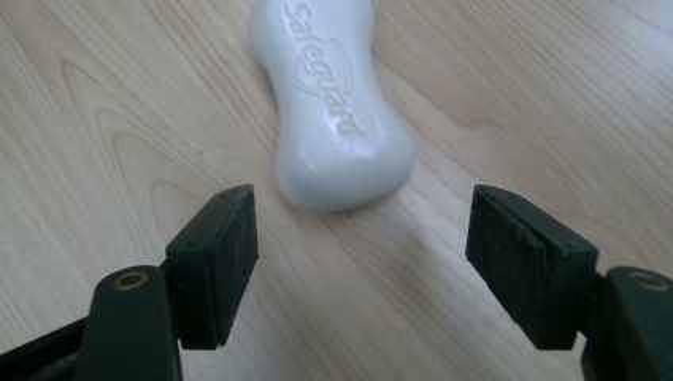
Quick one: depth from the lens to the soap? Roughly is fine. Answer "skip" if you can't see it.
Around 12 centimetres
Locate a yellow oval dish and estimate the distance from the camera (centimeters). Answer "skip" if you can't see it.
skip
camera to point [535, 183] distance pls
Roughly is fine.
Around 14 centimetres
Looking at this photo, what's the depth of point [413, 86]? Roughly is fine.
Around 15 centimetres
